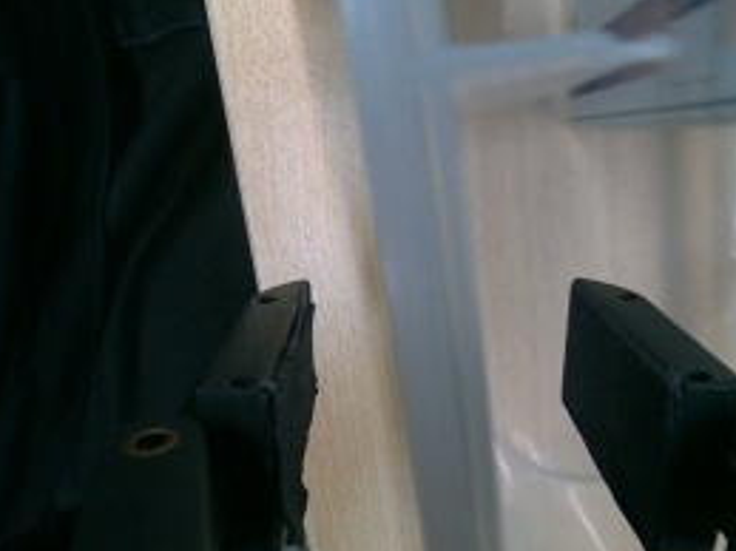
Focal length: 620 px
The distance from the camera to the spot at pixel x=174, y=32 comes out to 19.9 centimeters.
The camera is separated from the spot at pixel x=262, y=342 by 8.2 centimeters.
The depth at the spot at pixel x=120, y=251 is 21.2 centimeters.
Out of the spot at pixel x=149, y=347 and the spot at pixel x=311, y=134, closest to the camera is the spot at pixel x=311, y=134.
